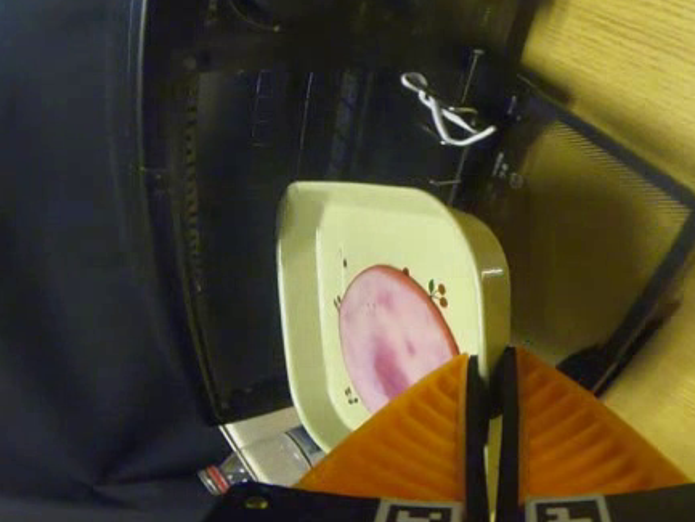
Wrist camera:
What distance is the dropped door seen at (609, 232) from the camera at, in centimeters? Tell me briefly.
Approximately 18.9 centimeters.
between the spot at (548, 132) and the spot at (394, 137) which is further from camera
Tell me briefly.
The farther one is the spot at (394, 137).
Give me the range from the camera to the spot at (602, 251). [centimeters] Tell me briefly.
19.6 centimeters.
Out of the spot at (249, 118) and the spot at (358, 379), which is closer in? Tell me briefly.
The spot at (249, 118) is closer.
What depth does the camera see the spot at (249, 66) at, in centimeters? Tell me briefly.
Estimated at 17.4 centimeters.
